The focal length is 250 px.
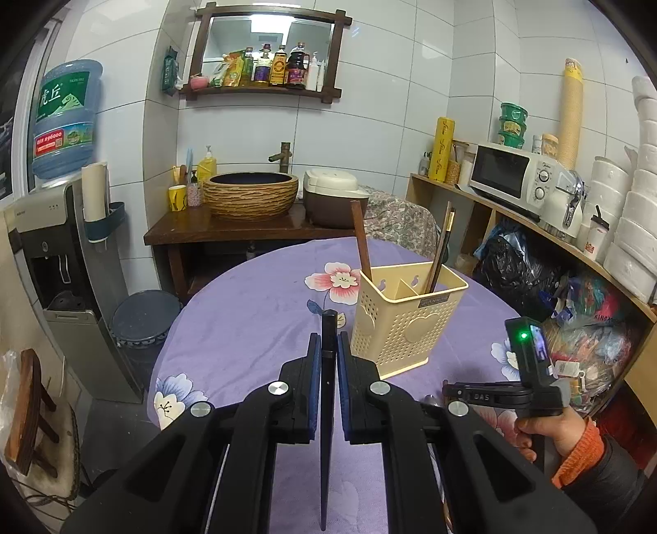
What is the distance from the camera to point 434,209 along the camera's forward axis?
4.766 feet

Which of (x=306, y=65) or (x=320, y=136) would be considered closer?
(x=306, y=65)

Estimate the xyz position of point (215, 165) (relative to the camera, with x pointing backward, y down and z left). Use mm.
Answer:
(-1022, -522, 535)

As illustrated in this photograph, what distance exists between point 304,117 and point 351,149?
30.2 cm

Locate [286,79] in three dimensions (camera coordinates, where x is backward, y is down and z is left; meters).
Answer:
(-0.854, -0.872, 0.190)

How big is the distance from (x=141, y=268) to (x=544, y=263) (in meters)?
1.546

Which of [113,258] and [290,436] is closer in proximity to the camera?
[290,436]

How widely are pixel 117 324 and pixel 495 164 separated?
5.415 feet

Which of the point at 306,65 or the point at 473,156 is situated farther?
the point at 473,156

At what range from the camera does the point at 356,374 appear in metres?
0.088

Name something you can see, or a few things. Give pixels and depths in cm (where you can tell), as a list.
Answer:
- microwave [513,180]: 78.8 cm
- water dispenser [53,246]
- wooden stool [25,406]
- cream utensil holder [407,328]: 29.5 cm
- basket sink [251,199]: 79.4 cm
- bin [144,316]: 70.7 cm

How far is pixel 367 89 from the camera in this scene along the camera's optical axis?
1.047m

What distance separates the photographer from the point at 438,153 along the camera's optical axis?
1123 mm

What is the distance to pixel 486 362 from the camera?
1.262ft

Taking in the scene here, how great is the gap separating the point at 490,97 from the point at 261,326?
1460mm

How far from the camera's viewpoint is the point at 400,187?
138.7cm

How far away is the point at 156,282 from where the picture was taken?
854 mm

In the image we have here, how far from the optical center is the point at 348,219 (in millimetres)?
878
